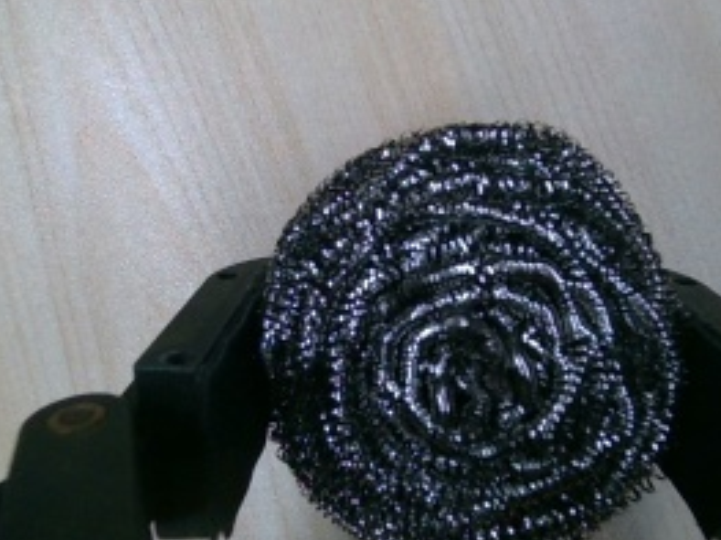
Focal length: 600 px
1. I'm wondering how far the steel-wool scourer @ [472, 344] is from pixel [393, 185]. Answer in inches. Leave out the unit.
0.8
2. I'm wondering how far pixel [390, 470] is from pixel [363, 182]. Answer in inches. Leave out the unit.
1.4
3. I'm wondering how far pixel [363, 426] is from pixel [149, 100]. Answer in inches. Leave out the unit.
3.1
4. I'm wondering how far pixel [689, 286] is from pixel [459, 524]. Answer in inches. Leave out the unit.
2.0
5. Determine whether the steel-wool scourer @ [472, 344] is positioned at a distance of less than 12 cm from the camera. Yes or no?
Yes
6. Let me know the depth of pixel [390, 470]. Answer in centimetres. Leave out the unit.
7.2
